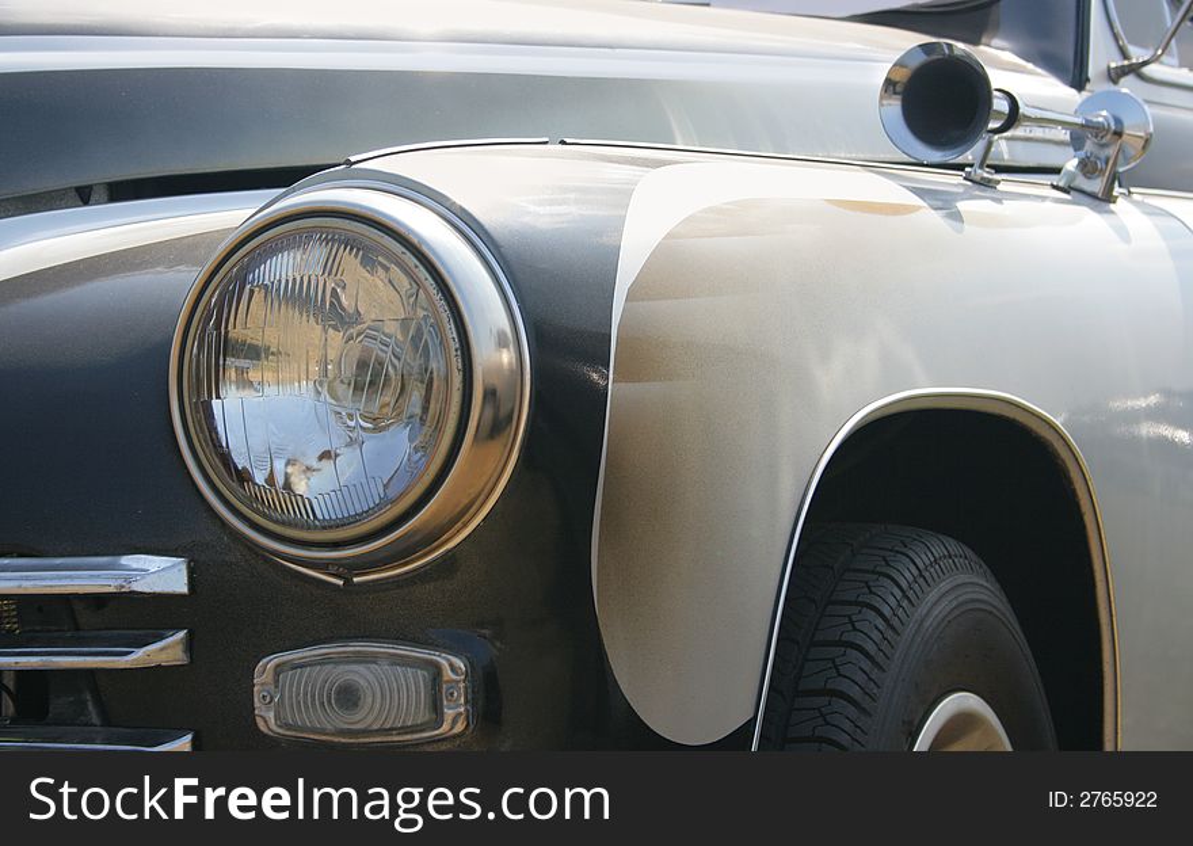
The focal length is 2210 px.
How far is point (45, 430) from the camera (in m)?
1.379
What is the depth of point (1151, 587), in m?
1.631
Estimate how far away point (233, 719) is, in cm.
132.1
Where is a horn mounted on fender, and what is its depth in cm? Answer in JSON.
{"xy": [979, 114], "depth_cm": 163.8}
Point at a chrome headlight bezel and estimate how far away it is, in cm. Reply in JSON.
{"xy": [476, 368], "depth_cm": 125.0}
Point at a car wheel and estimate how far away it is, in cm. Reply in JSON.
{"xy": [900, 650], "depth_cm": 142.6}
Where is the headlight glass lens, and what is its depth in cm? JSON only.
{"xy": [323, 378], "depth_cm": 127.3}
